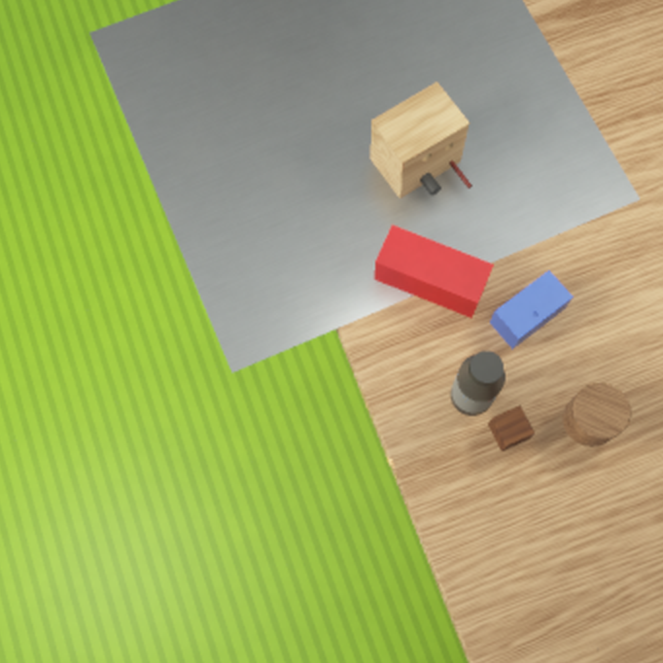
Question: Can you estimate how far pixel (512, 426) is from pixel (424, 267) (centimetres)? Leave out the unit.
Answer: 18.1

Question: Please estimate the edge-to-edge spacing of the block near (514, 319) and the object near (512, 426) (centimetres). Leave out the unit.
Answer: 6.6

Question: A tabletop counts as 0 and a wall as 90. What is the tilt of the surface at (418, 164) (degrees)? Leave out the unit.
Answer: 88

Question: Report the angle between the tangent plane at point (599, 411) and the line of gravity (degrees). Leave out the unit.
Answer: 90

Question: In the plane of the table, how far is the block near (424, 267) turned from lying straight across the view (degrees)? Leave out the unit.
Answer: 24

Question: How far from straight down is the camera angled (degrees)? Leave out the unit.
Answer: 18

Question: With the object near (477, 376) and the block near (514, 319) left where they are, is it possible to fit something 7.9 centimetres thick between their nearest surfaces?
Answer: Nope.

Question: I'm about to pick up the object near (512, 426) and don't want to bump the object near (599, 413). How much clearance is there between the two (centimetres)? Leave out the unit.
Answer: 3.8

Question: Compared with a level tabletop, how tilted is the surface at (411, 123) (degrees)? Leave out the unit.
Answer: 0

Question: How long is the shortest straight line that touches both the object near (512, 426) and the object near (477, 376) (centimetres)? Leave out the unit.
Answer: 1.2

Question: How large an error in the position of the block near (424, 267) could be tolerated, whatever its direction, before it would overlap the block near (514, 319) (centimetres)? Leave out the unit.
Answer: 1.9

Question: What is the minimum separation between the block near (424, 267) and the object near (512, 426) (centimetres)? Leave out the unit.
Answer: 10.8

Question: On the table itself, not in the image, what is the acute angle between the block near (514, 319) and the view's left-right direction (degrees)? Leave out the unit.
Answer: 37

